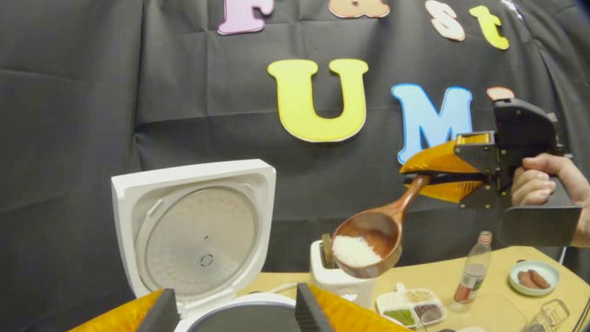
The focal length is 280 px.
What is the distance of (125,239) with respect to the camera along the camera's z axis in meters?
0.24

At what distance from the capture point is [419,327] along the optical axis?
481 mm

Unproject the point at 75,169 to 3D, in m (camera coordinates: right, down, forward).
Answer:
(-0.618, 0.008, 0.586)

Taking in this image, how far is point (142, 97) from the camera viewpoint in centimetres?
86.6

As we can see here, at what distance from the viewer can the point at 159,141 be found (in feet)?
2.87

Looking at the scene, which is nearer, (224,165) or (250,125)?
(224,165)

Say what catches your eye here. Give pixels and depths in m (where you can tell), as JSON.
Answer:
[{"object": "toaster", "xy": [337, 280], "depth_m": 0.494}, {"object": "wooden spoon", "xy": [371, 237]}]

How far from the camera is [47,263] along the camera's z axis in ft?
1.44

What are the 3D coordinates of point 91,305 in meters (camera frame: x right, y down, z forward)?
(-0.596, 0.500, 0.547)

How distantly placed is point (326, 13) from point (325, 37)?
0.13 metres

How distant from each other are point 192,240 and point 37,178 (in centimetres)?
52.8

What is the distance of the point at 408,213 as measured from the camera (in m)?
0.90

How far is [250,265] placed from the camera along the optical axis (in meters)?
0.45

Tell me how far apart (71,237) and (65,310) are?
264 mm

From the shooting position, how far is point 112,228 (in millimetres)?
703

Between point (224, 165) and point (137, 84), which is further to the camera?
point (137, 84)

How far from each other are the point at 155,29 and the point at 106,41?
24.5 cm

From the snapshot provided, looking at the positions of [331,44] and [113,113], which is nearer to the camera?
[113,113]
